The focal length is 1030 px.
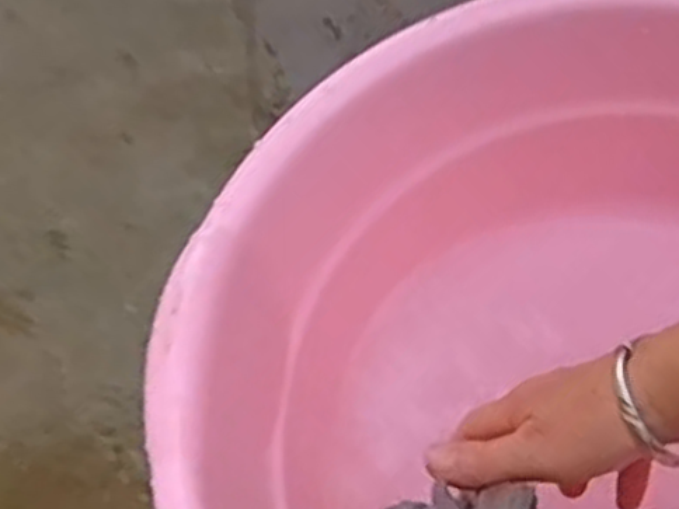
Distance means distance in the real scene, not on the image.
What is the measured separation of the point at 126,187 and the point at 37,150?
71mm

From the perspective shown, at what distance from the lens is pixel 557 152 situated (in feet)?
1.84

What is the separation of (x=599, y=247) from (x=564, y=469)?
0.22 meters

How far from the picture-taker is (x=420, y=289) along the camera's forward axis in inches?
22.93

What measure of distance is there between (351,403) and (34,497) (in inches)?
8.25

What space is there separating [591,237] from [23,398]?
0.36 metres

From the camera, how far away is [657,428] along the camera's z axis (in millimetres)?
362

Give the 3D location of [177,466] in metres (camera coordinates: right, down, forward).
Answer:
(-0.065, 0.090, 0.447)

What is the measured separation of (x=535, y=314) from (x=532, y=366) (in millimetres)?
30

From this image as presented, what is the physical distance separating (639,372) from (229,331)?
19.6cm

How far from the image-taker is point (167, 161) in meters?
0.74

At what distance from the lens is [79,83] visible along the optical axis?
2.576 ft

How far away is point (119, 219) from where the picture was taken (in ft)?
2.37

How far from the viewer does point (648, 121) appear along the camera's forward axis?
0.54m

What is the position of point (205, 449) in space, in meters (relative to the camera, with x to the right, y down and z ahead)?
(-0.054, 0.084, 0.451)

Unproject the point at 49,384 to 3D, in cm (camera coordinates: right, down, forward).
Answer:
(-17.2, 8.3, 67.5)

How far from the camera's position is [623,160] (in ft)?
1.82

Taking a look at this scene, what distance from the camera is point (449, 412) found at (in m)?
0.57
